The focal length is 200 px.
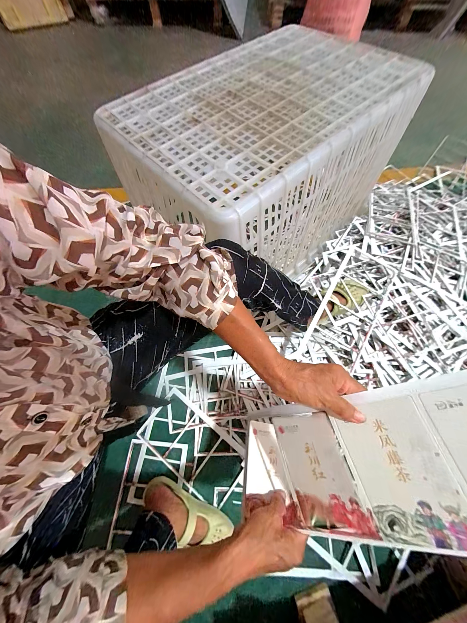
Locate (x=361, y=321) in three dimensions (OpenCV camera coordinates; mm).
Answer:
(391, 31, 605)

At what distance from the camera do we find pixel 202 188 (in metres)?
0.340

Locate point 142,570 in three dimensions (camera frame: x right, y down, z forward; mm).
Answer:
(-106, 301, 230)

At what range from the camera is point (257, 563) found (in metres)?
0.240

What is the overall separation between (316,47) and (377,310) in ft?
2.369

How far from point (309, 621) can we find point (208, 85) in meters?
1.182

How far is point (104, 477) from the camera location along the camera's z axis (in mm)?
529

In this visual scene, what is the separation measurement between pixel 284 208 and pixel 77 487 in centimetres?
59.3

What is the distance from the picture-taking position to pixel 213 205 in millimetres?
323

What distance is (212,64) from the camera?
0.476 m

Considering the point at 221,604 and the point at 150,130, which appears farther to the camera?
the point at 221,604

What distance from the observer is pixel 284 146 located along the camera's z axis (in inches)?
14.89

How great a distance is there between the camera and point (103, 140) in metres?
0.466

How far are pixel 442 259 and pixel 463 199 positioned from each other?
48.5cm

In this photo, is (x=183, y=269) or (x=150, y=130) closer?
(x=183, y=269)

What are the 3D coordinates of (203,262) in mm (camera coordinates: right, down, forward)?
(-37, -61, 245)

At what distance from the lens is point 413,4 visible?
138.3cm

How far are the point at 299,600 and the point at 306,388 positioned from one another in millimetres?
592

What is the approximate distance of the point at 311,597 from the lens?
0.439m

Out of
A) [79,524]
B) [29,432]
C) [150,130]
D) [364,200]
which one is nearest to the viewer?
[29,432]

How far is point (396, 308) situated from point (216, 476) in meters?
0.711

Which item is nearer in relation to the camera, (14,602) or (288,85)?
(14,602)

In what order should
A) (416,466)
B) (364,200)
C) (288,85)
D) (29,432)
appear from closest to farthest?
(29,432) → (416,466) → (288,85) → (364,200)
